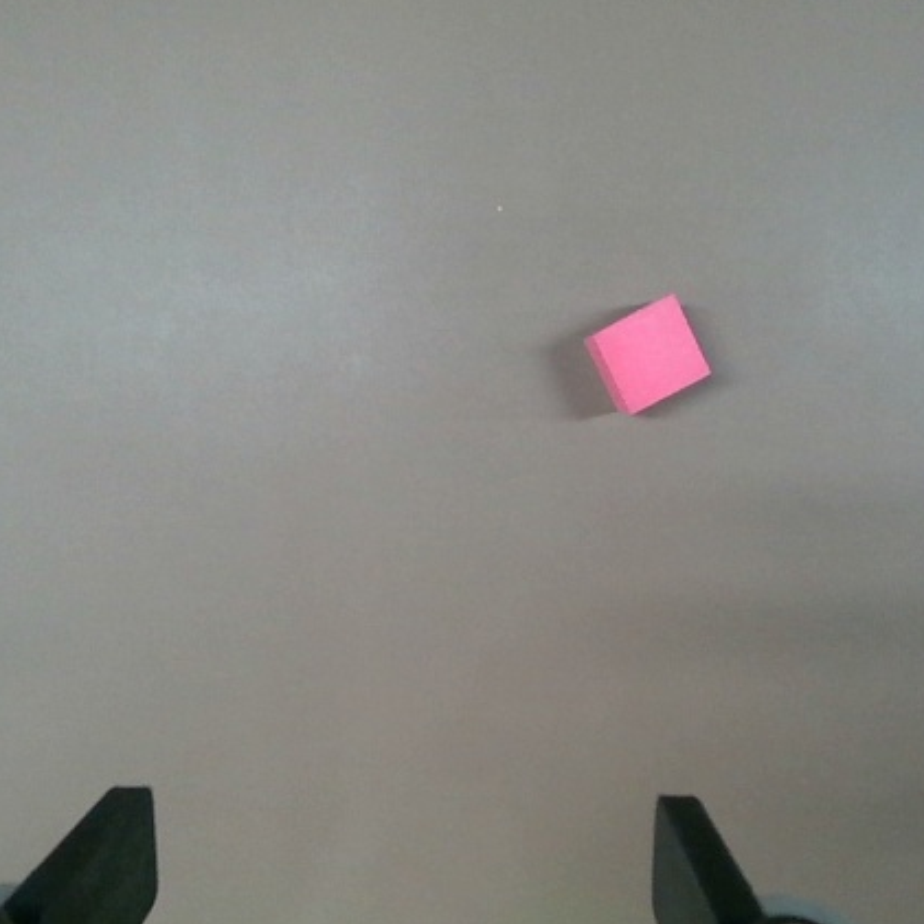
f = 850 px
Width of the pink cube at x=650, y=358 please. Around 7 cm, I'd say.
What is the distance between the camera and the pink cube at x=650, y=358? Its depth is about 56 cm.
